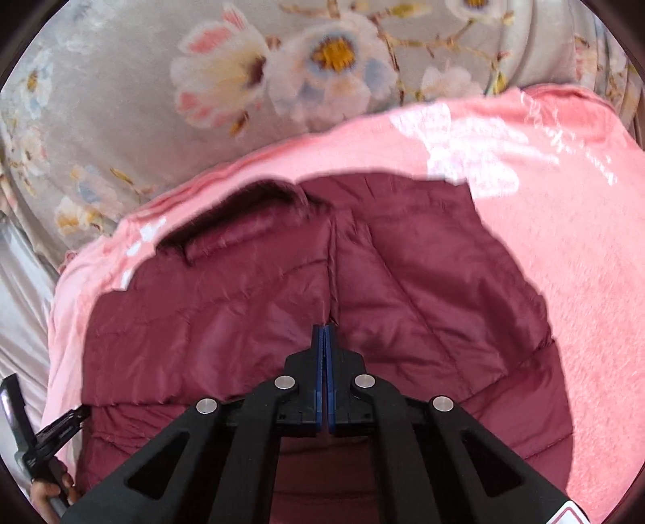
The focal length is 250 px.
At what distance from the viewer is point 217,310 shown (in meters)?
0.193

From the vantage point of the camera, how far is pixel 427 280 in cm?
13.8

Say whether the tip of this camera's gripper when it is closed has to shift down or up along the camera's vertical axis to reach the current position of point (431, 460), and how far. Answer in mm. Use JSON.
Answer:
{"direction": "down", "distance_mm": 18}

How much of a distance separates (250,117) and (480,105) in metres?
0.399

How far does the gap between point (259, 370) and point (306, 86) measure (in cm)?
38.9

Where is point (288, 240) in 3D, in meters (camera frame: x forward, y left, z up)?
(0.211, 0.031, 0.025)

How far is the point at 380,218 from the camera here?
0.177 m

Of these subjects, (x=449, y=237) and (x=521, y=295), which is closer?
(x=521, y=295)

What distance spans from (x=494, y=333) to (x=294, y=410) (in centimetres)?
10.9

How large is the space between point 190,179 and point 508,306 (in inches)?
20.86

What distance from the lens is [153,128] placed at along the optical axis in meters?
0.302

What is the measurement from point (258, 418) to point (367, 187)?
22.4 cm

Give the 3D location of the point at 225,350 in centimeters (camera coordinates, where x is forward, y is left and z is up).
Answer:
(16.6, 7.2, -5.8)

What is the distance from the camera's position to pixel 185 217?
40.3 centimetres

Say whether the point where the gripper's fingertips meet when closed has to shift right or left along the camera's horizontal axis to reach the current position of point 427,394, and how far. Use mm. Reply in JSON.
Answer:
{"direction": "right", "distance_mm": 52}

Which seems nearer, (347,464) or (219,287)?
(347,464)

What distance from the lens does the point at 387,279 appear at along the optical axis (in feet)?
0.500

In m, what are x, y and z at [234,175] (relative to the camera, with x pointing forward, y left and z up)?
(0.409, 0.163, 0.172)

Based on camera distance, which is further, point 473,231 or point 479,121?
point 479,121

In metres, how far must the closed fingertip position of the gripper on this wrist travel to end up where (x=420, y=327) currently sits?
0.053

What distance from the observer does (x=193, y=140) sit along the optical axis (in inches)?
13.77

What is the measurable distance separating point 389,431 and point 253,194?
260 mm

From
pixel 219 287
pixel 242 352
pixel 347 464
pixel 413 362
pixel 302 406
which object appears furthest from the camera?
pixel 219 287

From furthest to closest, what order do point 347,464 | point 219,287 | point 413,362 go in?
point 219,287 → point 413,362 → point 347,464

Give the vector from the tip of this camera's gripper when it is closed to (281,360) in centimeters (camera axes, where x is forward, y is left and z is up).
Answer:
(1.6, 2.7, -1.9)

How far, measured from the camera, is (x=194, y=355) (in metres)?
0.169

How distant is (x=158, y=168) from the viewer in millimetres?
382
